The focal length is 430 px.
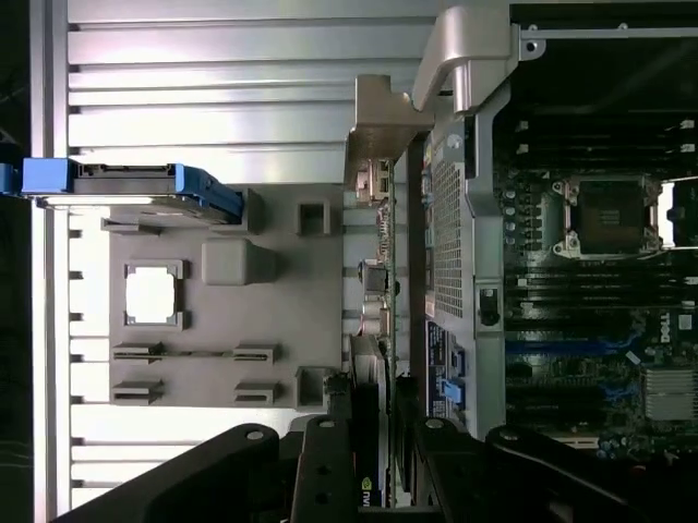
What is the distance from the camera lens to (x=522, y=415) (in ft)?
1.249

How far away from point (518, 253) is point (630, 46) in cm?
17.7

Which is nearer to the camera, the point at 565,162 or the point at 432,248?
the point at 432,248

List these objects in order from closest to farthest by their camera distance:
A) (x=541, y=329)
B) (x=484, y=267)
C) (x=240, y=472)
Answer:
1. (x=240, y=472)
2. (x=484, y=267)
3. (x=541, y=329)

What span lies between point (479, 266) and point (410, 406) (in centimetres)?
12.4

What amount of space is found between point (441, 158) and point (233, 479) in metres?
0.275

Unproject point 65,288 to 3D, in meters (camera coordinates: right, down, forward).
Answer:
(-0.273, 0.021, 0.411)

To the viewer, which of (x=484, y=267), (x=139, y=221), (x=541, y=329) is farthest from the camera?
(x=541, y=329)

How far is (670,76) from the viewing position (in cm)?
30.7

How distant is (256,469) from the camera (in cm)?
9.7

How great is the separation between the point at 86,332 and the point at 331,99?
32.4 cm

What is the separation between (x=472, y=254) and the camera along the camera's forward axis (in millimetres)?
236

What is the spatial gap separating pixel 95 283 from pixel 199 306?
0.356ft

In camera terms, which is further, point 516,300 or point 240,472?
point 516,300

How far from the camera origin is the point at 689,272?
1.242 ft

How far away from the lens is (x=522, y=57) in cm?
23.7

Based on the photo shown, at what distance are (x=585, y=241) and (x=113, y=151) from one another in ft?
1.464

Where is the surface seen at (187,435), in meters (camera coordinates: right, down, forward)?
(-0.152, 0.160, 0.404)

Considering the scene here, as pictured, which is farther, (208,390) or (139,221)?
(208,390)

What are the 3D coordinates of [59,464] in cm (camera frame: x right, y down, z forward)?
(-27.8, 19.1, 40.9)

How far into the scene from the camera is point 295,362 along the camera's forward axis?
397 millimetres

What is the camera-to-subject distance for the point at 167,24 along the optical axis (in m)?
0.409

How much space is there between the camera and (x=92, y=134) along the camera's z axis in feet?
1.349
